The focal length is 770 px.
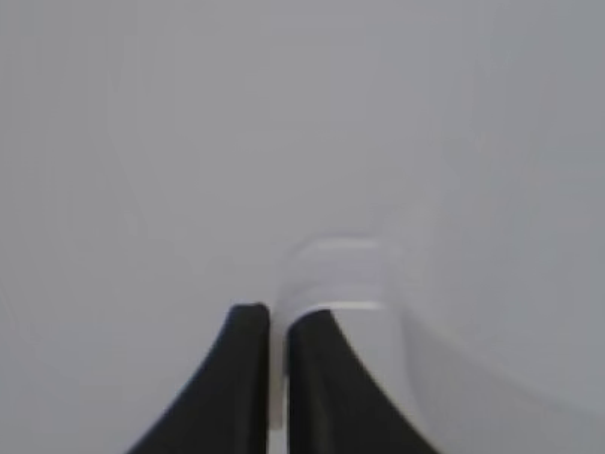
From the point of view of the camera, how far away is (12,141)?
304 mm

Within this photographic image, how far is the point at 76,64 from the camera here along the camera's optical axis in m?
0.304

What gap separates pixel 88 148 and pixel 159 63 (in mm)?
44

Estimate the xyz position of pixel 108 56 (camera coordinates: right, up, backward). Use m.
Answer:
(-0.078, 0.068, -0.304)

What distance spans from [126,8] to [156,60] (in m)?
0.025

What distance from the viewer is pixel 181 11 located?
0.997 ft

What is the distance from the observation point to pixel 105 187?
11.92 inches

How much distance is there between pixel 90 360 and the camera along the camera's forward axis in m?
0.302

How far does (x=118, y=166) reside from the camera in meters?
0.303

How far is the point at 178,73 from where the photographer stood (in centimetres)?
30.3

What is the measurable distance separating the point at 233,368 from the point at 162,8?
23.6cm

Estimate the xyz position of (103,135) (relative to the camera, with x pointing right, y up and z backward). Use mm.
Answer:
(-79, 37, -303)

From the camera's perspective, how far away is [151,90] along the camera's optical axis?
0.994 ft

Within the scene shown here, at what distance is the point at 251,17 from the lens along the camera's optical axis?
30.3 centimetres

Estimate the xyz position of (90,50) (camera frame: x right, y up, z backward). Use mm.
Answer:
(-85, 71, -304)
